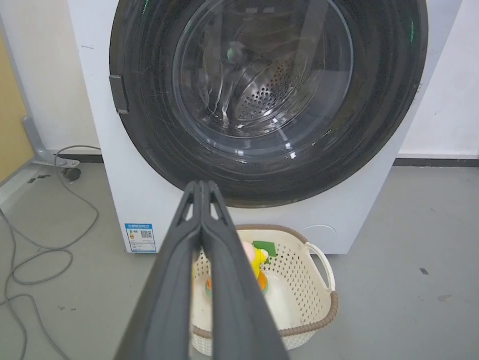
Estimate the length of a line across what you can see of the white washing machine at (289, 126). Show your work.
Actual size ≈ 60.5 cm
Endpoints: (96, 126), (408, 126)
Size in the image = 408 - 96 = 312 px
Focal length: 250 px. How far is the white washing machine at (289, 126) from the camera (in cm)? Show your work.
Depth = focal length * actual size / size in the image = 250 * 60.5 / 312 = 48.5 cm
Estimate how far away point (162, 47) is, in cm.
39.2
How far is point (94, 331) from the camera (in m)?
0.539
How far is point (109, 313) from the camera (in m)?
0.573
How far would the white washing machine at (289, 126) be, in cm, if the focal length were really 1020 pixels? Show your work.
Depth = focal length * actual size / size in the image = 1020 * 60.5 / 312 = 197.8 cm
